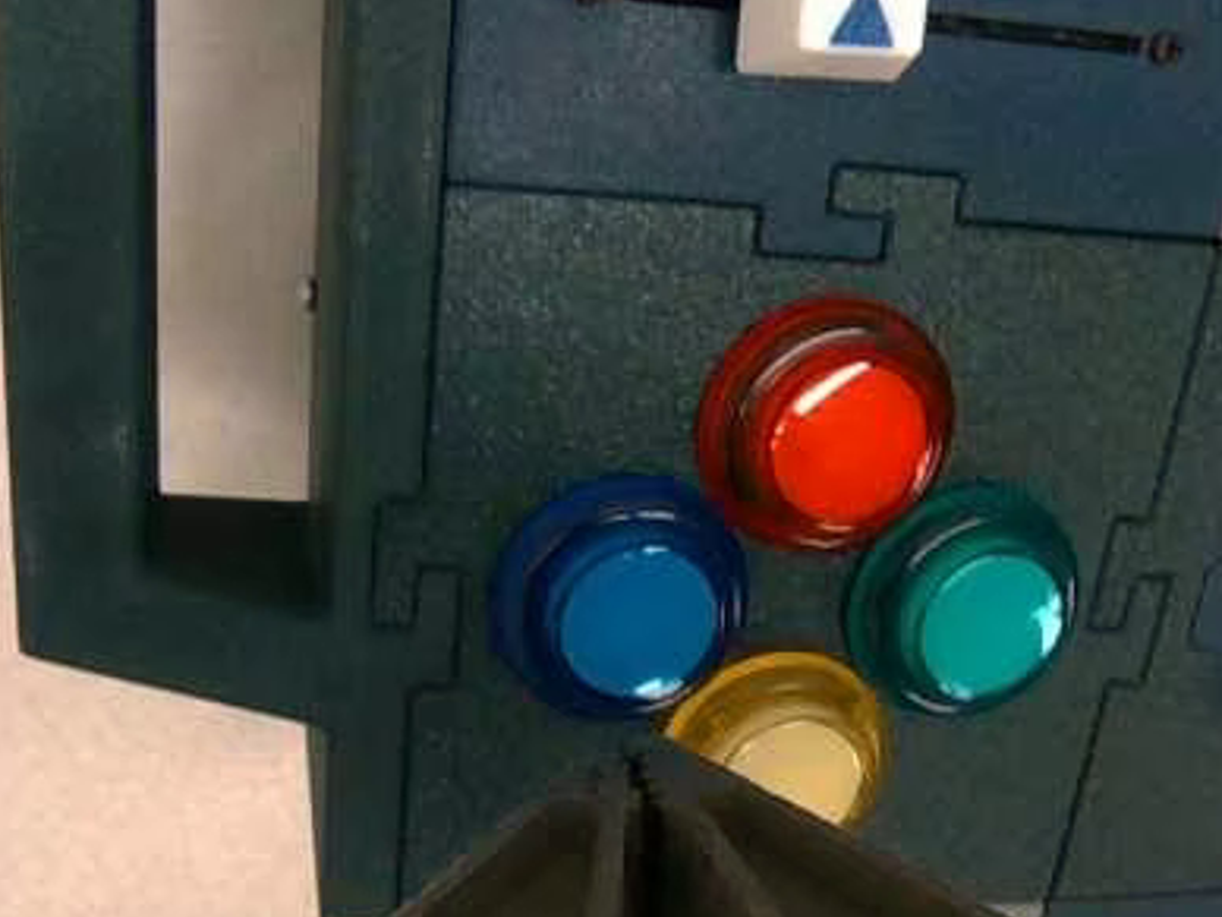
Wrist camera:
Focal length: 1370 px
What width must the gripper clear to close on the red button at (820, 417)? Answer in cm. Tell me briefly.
Roughly 3.0 cm.
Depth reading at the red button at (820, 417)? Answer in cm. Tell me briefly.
Roughly 16.2 cm from the viewpoint.
